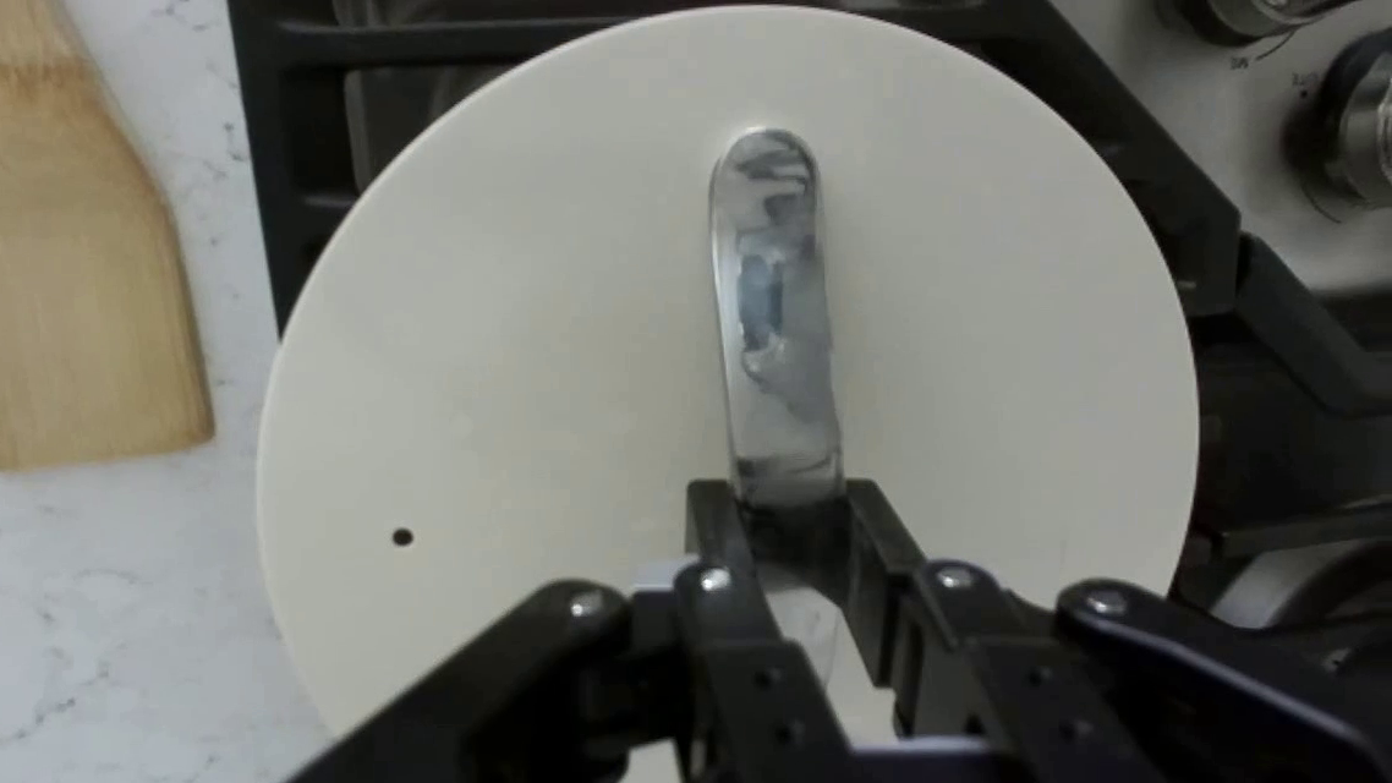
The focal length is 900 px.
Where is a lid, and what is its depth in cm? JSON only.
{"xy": [585, 392], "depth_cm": 17.4}
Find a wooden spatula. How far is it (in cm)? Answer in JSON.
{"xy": [60, 269], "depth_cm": 22.8}
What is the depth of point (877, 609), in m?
0.14
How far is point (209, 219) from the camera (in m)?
0.24
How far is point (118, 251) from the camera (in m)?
0.23
